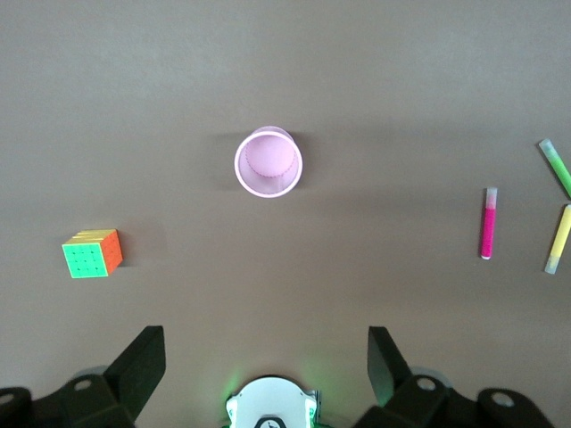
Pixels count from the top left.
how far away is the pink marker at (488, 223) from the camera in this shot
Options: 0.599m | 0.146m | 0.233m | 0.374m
0.599m
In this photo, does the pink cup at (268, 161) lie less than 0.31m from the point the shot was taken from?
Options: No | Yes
No
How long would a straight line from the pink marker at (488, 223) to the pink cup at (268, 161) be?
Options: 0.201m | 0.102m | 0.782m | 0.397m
0.397m
